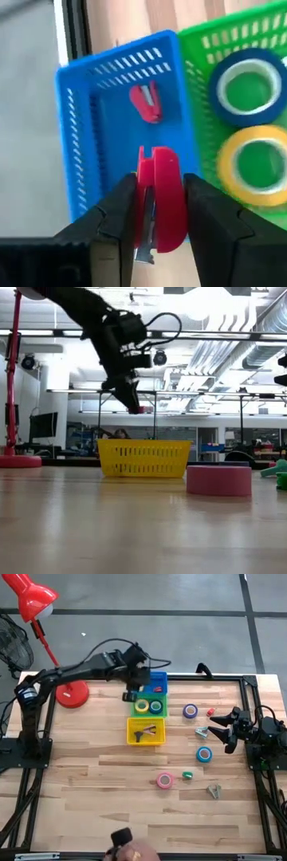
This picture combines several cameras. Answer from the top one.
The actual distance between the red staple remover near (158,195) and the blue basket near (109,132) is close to 0.180 metres.
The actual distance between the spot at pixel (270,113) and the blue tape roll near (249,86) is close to 0.037 metres.
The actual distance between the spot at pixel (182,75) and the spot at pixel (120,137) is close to 0.101 metres.
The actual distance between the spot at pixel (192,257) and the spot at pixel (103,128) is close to 0.151 metres.
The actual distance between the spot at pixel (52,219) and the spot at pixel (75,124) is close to 1.122 metres.
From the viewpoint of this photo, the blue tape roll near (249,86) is 0.220 metres away.
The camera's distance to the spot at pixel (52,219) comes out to 1.224 metres.
